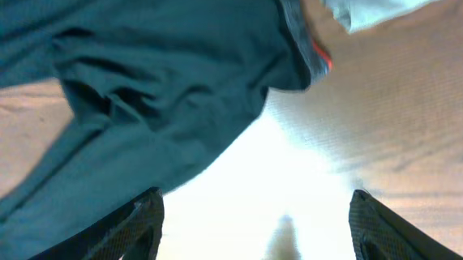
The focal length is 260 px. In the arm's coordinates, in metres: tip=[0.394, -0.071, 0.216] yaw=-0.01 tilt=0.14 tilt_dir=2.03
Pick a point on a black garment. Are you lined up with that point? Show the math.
Black garment: pixel (166, 44)
Where the gripper would land: (270, 87)
Error right in the picture ≈ -0.121 m
Error up in the picture ≈ 0.047 m
Picture right, in the arm's axes = (cos(yaw), sin(yaw)) = (cos(-0.01), sin(-0.01)) = (1.000, -0.010)
Picture up, in the arm's axes = (-sin(yaw), cos(yaw)) = (0.010, 1.000)
Move = error right · picture right + error up · picture up = -0.121 · (1.000, -0.010) + 0.047 · (0.010, 1.000) = (-0.121, 0.048) m
Target = tip + move = (0.394, -0.071) + (-0.121, 0.048) = (0.273, -0.023) m
Distance to move = √((-0.121)² + 0.048²) = 0.130 m
Lined up (within 0.02 m)? 0.130 ≥ 0.02, so no
